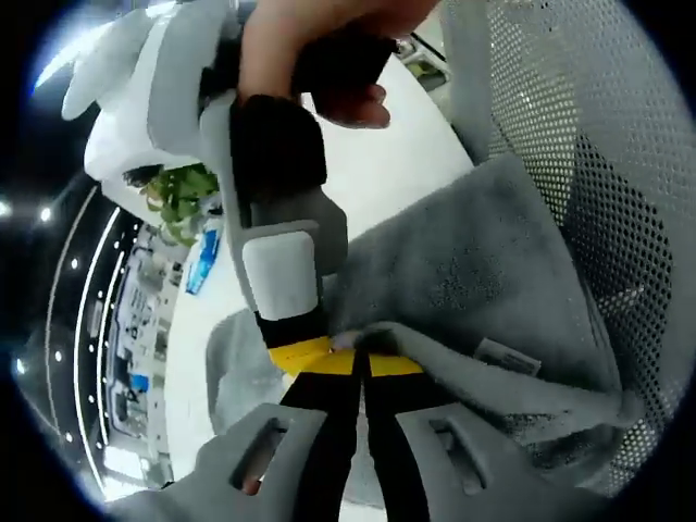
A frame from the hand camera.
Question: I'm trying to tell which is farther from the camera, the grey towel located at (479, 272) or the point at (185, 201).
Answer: The point at (185, 201), it's more distant.

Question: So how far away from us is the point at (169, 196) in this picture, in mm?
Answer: Approximately 433 millimeters.

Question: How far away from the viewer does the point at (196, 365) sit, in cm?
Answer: Somewhere near 35.4 centimeters.

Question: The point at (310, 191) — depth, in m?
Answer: It's about 0.076 meters away.

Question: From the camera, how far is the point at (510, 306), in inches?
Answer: That's 3.8 inches.

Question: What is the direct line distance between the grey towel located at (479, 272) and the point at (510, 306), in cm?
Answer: Estimated: 2.6 centimeters.

